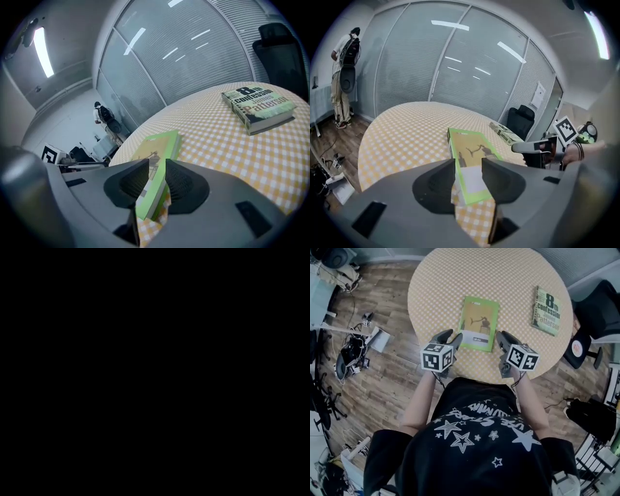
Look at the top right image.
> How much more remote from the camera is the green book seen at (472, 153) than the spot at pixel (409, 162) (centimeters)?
6.9 cm
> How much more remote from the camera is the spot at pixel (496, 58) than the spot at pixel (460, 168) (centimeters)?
60.5 cm
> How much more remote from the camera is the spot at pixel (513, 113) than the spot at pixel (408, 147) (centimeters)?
86.8 cm
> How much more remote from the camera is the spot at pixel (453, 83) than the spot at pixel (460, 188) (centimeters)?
72.7 cm
